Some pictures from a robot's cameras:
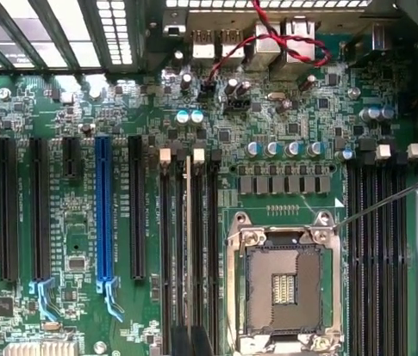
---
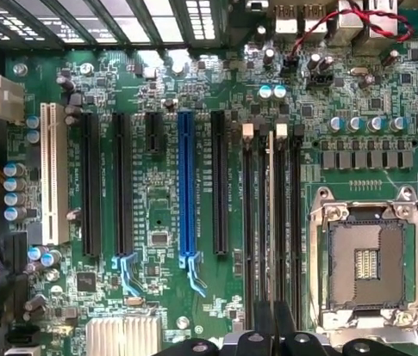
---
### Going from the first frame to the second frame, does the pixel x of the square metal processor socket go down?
No

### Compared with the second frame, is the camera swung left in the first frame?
No

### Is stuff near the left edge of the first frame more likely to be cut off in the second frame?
No

